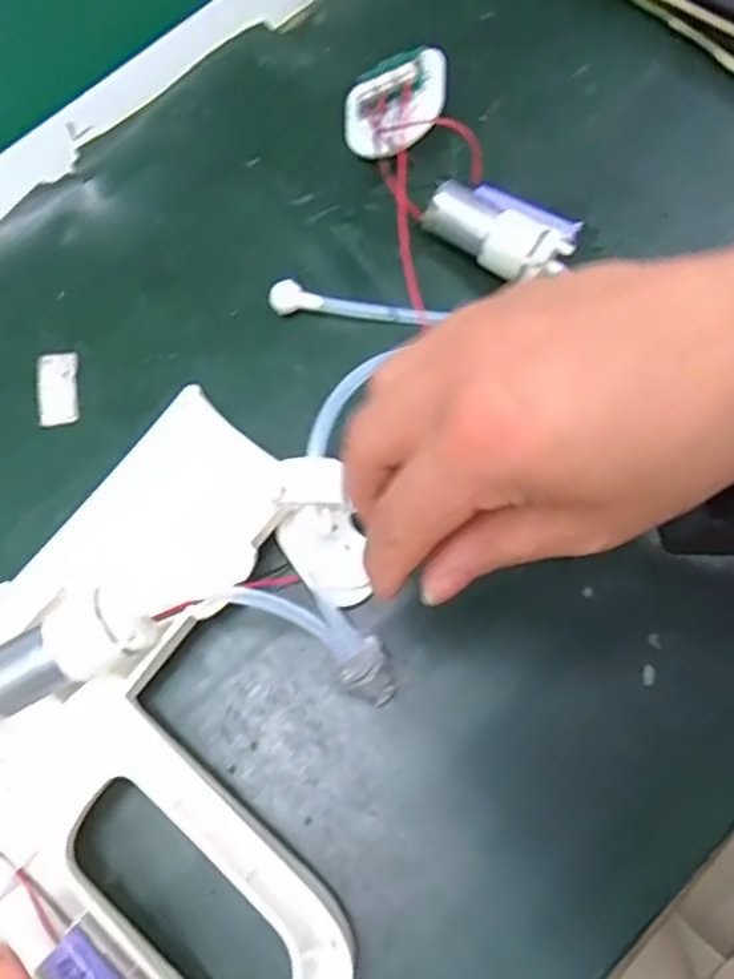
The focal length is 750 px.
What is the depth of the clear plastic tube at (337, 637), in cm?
27.3
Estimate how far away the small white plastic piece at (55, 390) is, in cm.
33.3
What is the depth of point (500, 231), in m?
0.330
